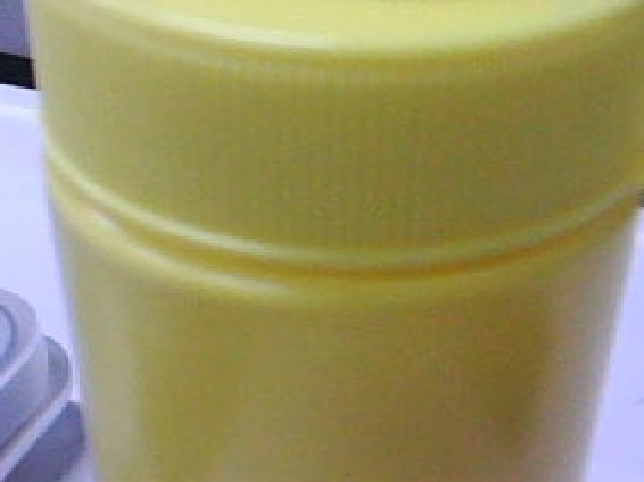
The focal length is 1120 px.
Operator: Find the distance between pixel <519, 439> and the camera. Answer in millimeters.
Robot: 108 millimeters
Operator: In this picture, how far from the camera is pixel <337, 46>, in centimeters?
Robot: 7.9 centimeters
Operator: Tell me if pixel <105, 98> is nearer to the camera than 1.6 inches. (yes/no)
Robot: no
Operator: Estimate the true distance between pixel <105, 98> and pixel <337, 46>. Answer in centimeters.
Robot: 1.9 centimeters
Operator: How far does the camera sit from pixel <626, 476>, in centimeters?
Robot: 27.1 centimeters
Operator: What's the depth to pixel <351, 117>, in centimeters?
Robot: 8.1 centimeters
